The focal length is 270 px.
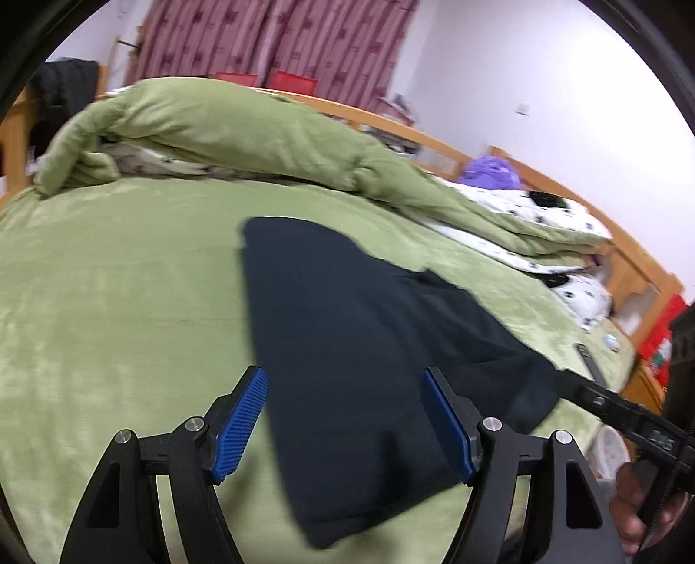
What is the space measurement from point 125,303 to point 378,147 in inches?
29.04

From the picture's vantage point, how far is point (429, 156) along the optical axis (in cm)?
173.8

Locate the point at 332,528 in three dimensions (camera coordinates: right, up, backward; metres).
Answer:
(-0.007, -0.154, -0.133)

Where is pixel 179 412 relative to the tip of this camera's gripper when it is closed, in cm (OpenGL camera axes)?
(-12.6, -5.1, -3.5)

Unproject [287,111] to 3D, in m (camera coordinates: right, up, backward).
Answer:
(-0.146, 0.501, -0.562)

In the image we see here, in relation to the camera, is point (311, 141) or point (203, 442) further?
point (311, 141)

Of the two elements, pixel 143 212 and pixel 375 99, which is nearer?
pixel 143 212

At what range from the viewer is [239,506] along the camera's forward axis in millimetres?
129

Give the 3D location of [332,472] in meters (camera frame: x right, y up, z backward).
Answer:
(-0.008, -0.119, -0.159)

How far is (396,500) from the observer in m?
0.153

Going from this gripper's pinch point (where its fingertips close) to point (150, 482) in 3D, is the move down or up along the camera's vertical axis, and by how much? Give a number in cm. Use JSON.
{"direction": "down", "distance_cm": 2.5}

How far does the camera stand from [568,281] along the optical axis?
68.3 centimetres

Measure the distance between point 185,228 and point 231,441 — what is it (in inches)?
15.32

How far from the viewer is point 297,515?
0.447 ft

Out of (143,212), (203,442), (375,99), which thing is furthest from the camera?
(375,99)

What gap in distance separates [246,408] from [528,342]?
0.479 metres

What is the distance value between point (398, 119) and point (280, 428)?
2312mm

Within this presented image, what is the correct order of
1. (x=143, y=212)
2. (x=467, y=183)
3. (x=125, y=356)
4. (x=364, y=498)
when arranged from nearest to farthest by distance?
(x=364, y=498) < (x=125, y=356) < (x=143, y=212) < (x=467, y=183)

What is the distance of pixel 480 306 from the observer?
1.227 ft

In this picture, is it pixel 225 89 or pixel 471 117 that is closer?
pixel 225 89

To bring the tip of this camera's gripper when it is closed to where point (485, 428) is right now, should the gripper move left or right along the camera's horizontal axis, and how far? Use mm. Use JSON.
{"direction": "right", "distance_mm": 47}

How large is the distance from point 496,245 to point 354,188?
0.459 meters

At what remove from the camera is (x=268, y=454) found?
0.549 ft

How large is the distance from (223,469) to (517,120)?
1.869 metres

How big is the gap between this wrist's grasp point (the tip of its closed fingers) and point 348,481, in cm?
9.4

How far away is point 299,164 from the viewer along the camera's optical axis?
1.910 ft

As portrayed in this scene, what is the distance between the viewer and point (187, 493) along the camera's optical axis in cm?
4.6
